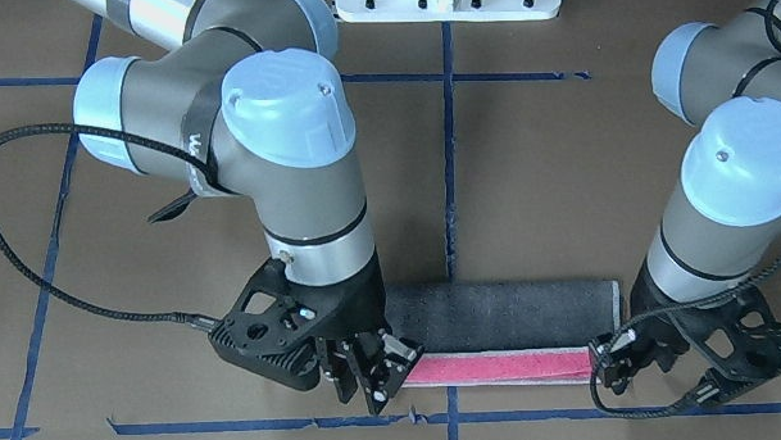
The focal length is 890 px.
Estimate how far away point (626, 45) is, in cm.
102.3
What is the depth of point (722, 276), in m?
0.617
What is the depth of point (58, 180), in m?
0.918
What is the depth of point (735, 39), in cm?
69.1
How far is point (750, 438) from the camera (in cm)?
84.2
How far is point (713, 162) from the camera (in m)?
0.546
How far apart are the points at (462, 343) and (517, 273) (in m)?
0.097
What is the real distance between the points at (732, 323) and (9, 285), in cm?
69.6
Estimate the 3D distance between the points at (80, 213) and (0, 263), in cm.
9.0
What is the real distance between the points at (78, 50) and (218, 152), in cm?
54.6
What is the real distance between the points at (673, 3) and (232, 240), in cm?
58.5
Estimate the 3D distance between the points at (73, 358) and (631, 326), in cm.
53.0
